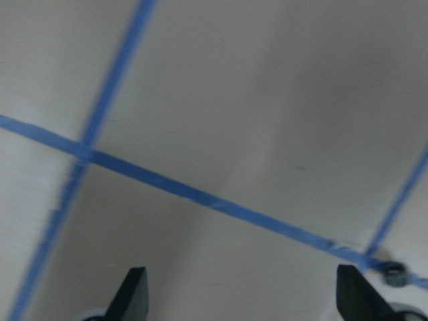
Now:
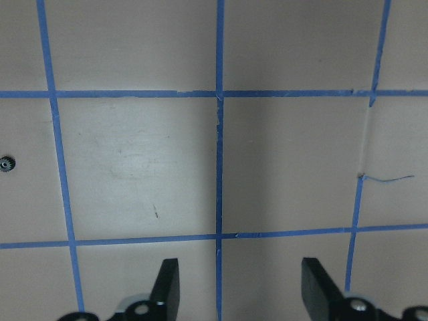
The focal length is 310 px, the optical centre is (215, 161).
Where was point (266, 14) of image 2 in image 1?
[294, 67]
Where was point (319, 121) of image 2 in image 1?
[308, 292]
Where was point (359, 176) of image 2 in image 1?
out of view
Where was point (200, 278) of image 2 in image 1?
out of view
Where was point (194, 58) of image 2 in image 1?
[123, 85]
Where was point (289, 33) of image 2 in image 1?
[320, 119]
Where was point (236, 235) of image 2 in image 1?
out of view
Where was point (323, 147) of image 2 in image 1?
out of view
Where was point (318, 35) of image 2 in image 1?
[369, 145]
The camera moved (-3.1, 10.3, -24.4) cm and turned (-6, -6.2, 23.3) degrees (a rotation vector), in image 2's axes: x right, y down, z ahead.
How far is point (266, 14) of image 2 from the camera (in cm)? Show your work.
Match in image 1: (294, 67)
Lens distortion: small
With the camera's turn undone = (294, 67) rotated by (6, 6.2, -23.3) degrees = (280, -5)
Disparity in y = -5 - 14 = -19 px
Pixels from centre = -5 - 161 = -166 px
Depth = (focal length × move down - pixels from centre × move ahead) / disparity = (310 × 10.3 - (-166) × (-24.4)) / (-19) = (3193 - 4050.4) / (-19) = -857.4 / (-19) = 45.1 cm
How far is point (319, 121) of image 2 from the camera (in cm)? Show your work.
Match in image 1: (308, 292)
Lens distortion: small
With the camera's turn undone = (308, 292) rotated by (6, 6.2, -23.3) degrees = (381, 207)
Disparity in y = 207 - 121 = 86 px
Pixels from centre = 207 - 161 = 46 px
Depth = (focal length × move down - pixels from centre × move ahead) / disparity = (310 × 10.3 - 46 × (-24.4)) / 86 = (3193 - (-1122.4)) / 86 = 4315.4 / 86 = 50.2 cm
